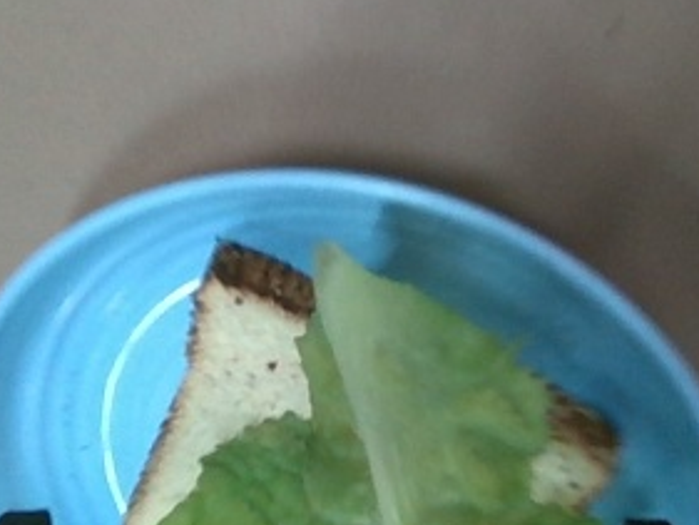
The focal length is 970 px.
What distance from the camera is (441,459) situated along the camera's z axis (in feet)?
0.70

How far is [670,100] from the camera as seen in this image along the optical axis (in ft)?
0.66

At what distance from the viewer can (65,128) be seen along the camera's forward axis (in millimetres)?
241

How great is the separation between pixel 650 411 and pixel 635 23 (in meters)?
0.09

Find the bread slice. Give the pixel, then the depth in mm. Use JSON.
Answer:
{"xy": [235, 371], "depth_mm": 239}

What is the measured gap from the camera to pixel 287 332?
230 mm

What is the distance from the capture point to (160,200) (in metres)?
0.21

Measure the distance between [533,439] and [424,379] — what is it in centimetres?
2.9

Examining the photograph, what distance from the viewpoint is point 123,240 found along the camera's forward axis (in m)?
0.23

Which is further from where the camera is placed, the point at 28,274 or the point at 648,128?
the point at 28,274

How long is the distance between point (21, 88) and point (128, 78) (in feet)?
0.10

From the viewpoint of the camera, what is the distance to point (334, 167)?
229 millimetres

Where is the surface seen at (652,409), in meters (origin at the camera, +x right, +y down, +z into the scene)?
(0.069, 0.033, 0.218)

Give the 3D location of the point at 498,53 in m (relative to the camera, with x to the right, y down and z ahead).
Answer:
(0.033, -0.046, 0.207)

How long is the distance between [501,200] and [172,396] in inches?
3.88

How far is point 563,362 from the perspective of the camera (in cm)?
22.1

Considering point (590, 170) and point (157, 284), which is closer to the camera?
point (590, 170)

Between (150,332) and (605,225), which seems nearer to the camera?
(605,225)
